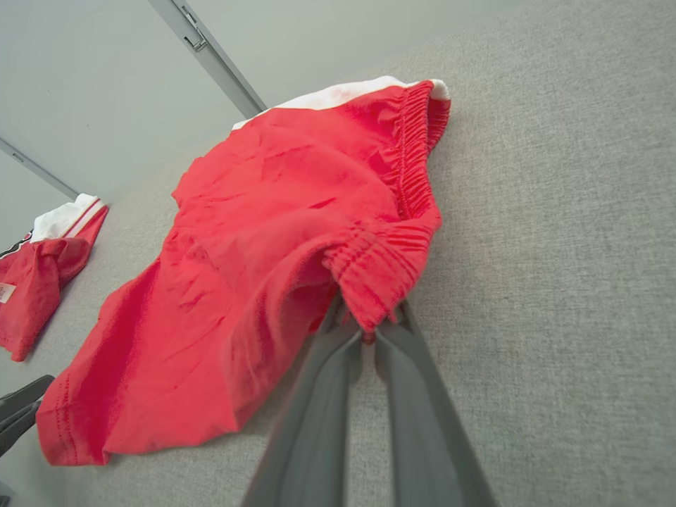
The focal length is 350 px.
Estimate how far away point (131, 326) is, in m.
0.236
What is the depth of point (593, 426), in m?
0.100
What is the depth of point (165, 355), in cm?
21.0
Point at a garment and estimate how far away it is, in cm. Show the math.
Pixel: (210, 339)
Edge pixels: (44, 453), (448, 100)
Span in the image = √((448 - 44)² + (453 - 100)²) = 536 px
Physical span ≈ 32.1 cm
Depth = focal length × physical span / span in the image = 350 × 32.1 / 536 = 21.0 cm
